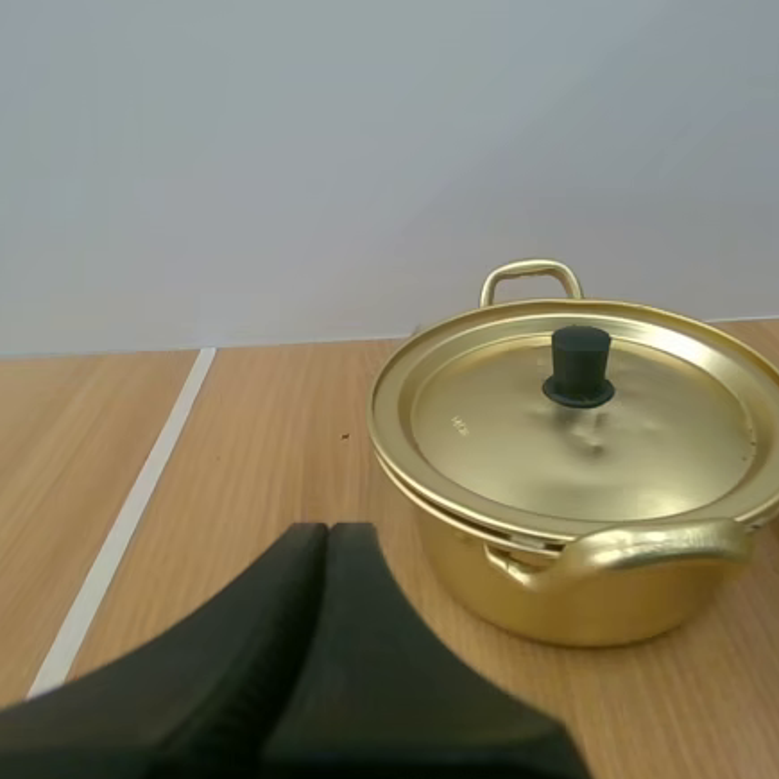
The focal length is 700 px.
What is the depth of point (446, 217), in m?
0.449
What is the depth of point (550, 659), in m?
0.261
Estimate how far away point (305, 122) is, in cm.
41.5
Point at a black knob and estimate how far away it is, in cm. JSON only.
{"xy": [581, 364], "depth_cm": 26.4}
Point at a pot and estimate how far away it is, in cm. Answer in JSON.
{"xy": [591, 568], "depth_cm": 20.6}
